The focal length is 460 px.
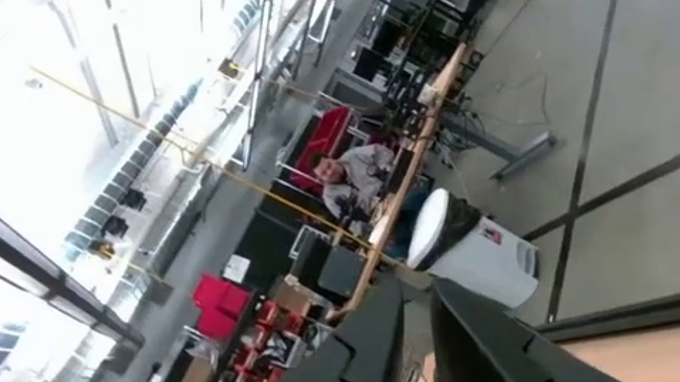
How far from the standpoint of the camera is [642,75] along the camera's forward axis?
2153mm

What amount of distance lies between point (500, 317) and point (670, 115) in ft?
7.228

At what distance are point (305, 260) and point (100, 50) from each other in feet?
7.887

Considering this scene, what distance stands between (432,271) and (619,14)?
1.974 metres

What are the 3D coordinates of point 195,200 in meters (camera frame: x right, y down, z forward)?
(-1.443, 0.107, 4.686)

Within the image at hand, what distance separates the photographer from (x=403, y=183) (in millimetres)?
2459

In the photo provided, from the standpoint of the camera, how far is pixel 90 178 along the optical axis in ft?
12.935

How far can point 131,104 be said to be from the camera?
13.528 feet

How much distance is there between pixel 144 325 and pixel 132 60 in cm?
244.5

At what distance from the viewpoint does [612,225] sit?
183.2 cm

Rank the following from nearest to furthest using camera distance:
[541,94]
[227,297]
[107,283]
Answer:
[227,297]
[541,94]
[107,283]

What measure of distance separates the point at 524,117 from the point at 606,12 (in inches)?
33.70

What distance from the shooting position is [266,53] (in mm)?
4893

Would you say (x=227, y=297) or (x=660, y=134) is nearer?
(x=660, y=134)

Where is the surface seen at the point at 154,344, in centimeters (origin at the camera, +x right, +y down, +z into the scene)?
(-179.2, 148.5, 444.3)

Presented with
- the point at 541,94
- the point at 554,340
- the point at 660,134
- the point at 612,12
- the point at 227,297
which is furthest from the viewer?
the point at 541,94

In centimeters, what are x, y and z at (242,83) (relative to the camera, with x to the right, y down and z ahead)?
(-99.8, -110.1, 484.4)

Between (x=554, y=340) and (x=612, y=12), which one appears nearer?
(x=554, y=340)

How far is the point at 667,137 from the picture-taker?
1758mm

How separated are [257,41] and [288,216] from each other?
1.838m

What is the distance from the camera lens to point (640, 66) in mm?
2208

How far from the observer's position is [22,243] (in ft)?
7.546

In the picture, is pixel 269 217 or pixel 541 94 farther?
pixel 269 217
